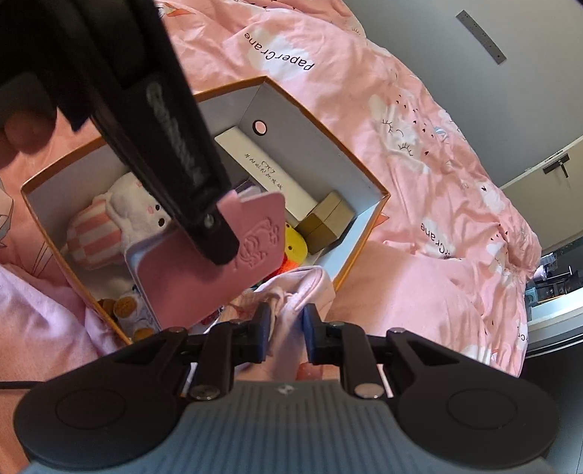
Camera distance of the spot at (506,156)? [centimeters] Round it. 155 cm
Please tell me the depth of the spot at (342,216) as seen from the camera. [centimeters] Round it. 35 cm
What is the distance between the camera and the spot at (70,170)? [centimeters] Round it. 16 cm
